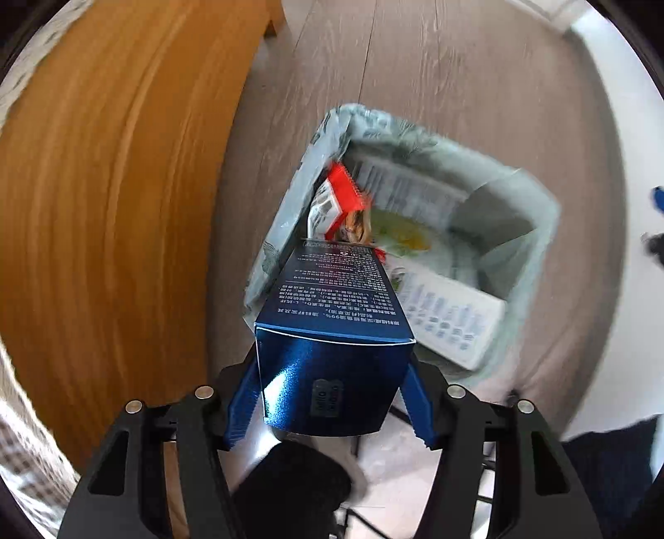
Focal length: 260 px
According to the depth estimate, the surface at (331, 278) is 12.9 centimeters from the camera.
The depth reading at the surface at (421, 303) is 24.7 centimeters.
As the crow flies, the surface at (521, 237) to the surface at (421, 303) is 13.9 centimeters.
